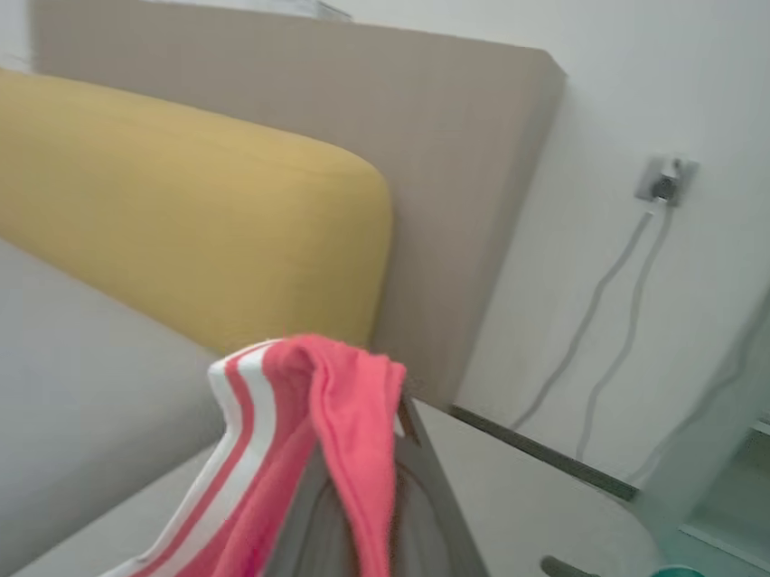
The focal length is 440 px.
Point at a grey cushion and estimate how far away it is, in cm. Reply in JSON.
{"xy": [2, 400], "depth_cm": 53.8}
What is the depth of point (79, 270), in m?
0.927
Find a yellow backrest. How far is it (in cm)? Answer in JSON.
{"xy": [207, 213], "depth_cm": 71.1}
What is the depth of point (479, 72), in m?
0.737
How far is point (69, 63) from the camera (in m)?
1.193
